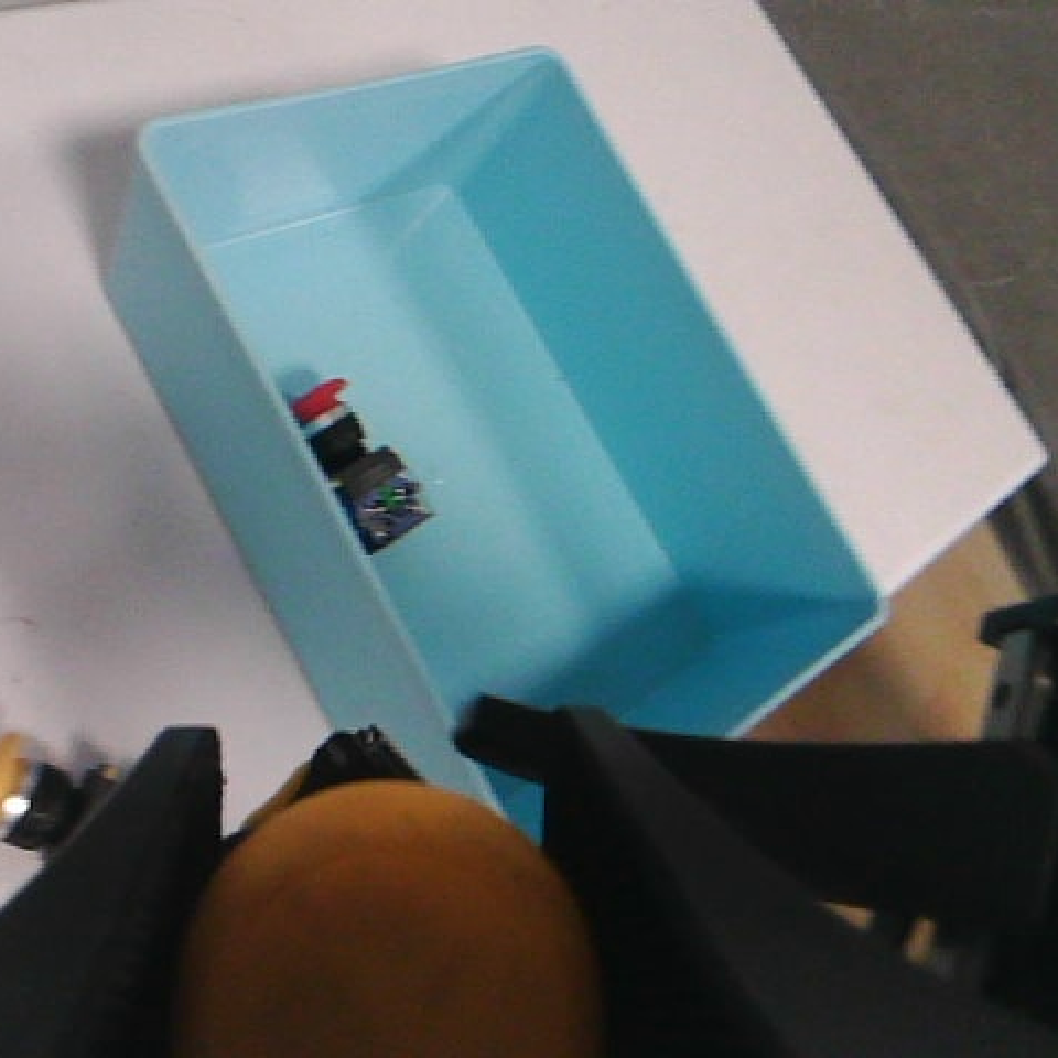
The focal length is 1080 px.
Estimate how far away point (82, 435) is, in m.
0.470
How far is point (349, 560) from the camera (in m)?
0.399
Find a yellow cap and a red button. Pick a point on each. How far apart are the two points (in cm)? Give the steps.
Yellow cap: at (384, 926), depth ≈ 8.5 cm
Red button: at (351, 457), depth ≈ 50.4 cm
Offset in the image plane ≈ 5.2 cm
Depth offset = 50.4 − 8.5 = 41.9 cm
Distance = √(offset in the image plane² + depth offset²) = √(5.2² + 41.9²) = 42.2 cm
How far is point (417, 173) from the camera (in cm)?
58.2
